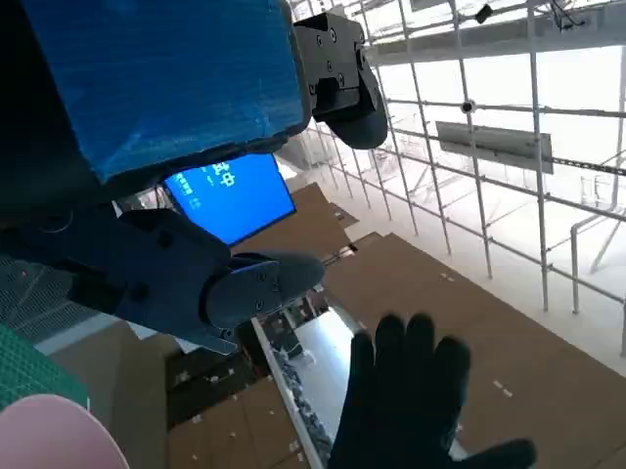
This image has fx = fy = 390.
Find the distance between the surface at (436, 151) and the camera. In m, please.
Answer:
Around 3.8 metres
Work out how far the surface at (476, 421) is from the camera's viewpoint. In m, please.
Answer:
Around 2.0 metres
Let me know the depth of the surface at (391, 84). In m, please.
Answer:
Around 4.0 metres
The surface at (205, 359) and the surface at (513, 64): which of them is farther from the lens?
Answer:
The surface at (205, 359)
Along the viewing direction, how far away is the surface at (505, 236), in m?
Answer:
Around 3.4 metres
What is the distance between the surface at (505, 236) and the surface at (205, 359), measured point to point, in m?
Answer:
Around 2.9 metres
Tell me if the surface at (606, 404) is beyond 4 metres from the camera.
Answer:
No
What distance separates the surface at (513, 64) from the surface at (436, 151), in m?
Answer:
Around 1.2 metres
